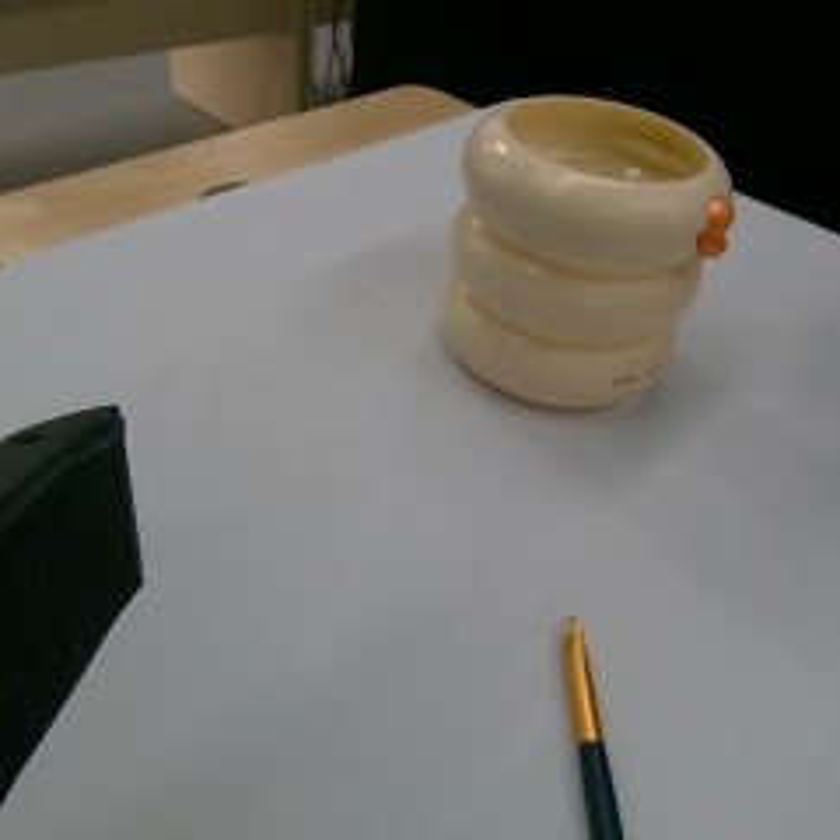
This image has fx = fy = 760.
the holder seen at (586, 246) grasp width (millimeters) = 95
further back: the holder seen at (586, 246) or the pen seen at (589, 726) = holder
